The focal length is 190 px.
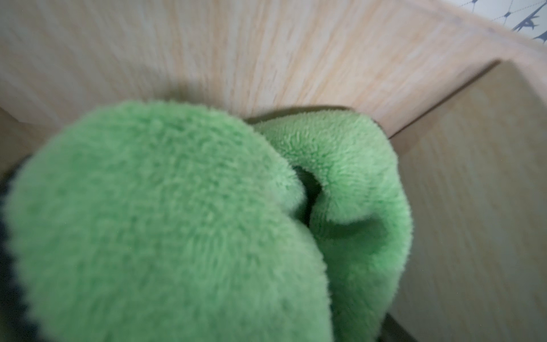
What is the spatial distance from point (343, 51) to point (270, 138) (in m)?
0.035

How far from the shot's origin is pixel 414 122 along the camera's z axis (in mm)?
94

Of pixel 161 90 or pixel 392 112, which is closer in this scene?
pixel 161 90

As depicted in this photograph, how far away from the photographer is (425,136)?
3.52 inches

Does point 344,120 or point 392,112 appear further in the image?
point 392,112

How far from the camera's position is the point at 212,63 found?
0.061 meters

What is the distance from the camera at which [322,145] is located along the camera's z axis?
0.066 meters

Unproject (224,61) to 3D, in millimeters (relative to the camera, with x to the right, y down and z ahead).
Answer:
(-15, -31, 60)

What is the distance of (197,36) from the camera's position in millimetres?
53

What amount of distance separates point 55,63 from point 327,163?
0.096m

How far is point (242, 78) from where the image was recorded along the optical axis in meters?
0.067

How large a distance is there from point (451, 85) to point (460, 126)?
0.015 meters

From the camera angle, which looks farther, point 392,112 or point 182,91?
point 392,112

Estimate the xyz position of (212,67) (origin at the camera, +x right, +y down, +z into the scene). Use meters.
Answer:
(-0.019, -0.030, 0.062)

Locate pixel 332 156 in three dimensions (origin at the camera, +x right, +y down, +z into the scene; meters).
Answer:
(0.021, -0.004, 0.066)

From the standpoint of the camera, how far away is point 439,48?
6.2 centimetres

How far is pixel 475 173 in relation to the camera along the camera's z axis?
72 mm

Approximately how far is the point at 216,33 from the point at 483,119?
9.6 centimetres

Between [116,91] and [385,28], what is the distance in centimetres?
9.3

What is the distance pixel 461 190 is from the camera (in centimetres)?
7.7
